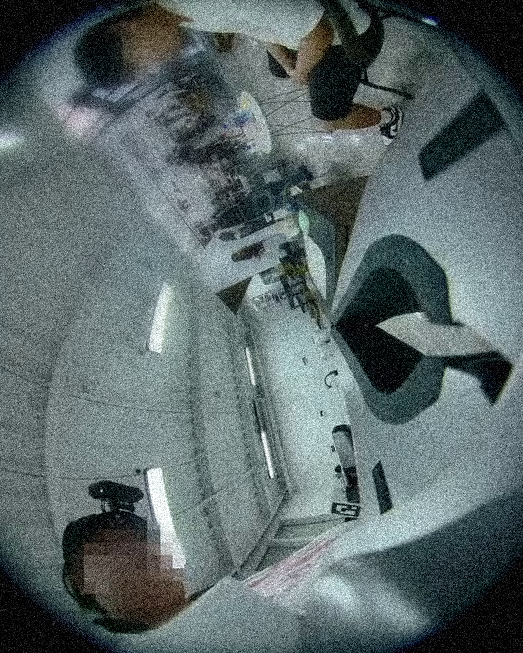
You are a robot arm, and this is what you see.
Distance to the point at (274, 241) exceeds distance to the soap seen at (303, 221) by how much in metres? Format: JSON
{"value_m": 2.07}
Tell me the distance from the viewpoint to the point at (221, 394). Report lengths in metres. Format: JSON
{"value_m": 3.13}
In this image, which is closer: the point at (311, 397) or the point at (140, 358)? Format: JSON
{"value": "point at (140, 358)"}
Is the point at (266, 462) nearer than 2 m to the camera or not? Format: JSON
{"value": false}
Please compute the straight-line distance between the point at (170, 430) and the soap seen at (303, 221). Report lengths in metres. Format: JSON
{"value_m": 2.54}
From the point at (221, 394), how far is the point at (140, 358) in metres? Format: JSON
{"value_m": 1.94}
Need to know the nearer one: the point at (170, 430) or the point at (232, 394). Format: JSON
{"value": "point at (170, 430)"}
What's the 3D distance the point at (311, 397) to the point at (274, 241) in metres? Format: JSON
{"value_m": 4.43}
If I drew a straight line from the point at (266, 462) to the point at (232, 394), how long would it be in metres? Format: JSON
{"value_m": 1.93}
